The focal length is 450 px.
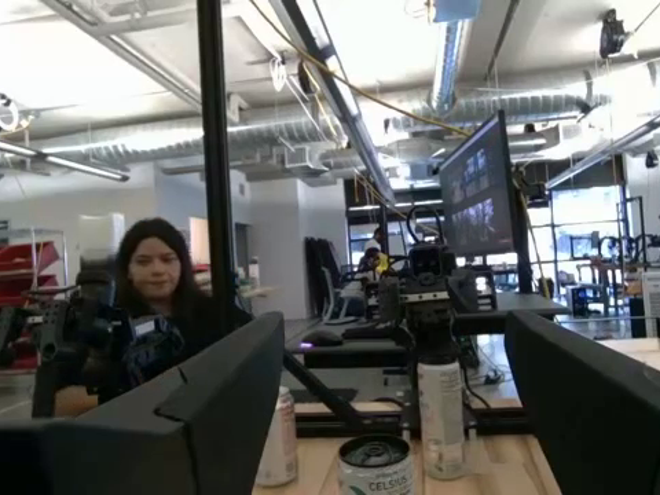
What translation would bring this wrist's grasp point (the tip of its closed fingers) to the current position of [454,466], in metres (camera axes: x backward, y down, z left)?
(-0.452, 0.262, -0.143)

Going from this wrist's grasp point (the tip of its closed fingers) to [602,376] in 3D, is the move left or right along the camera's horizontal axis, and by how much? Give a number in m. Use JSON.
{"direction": "right", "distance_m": 0.026}

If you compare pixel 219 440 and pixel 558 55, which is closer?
pixel 219 440

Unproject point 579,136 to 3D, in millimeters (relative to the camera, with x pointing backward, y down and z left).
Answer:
(-5088, -1307, -2951)

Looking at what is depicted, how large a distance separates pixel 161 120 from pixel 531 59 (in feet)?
12.252

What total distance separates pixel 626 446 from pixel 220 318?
71.4 cm

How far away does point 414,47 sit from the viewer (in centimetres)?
369.5

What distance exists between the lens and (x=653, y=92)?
3.999 metres

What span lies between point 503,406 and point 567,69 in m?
4.403

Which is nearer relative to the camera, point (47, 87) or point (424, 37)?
point (424, 37)

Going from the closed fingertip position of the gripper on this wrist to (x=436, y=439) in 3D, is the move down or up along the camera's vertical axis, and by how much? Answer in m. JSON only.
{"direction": "down", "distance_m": 0.227}

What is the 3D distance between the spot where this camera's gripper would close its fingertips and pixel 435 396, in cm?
49.2

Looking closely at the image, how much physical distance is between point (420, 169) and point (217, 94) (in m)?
4.837

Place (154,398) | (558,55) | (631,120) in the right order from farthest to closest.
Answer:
(631,120) > (558,55) > (154,398)

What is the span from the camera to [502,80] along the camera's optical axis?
4307 mm

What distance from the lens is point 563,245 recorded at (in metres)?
5.066

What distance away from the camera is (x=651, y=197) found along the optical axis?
4.915 metres

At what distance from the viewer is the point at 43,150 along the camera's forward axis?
16.248ft

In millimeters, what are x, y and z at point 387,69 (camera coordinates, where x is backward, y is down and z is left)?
(-4053, -1623, -527)

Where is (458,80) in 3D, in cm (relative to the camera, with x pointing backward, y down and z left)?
(-439.0, -166.8, -128.9)

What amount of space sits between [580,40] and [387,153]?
2326 mm

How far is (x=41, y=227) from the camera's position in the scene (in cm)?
540.9

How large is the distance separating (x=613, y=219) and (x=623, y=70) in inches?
68.84

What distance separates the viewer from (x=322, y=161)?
560.8 centimetres

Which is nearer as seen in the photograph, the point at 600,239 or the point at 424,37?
the point at 424,37

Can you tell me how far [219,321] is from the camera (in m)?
0.738

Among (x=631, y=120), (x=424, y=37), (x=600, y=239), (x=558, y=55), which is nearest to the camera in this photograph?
(x=424, y=37)
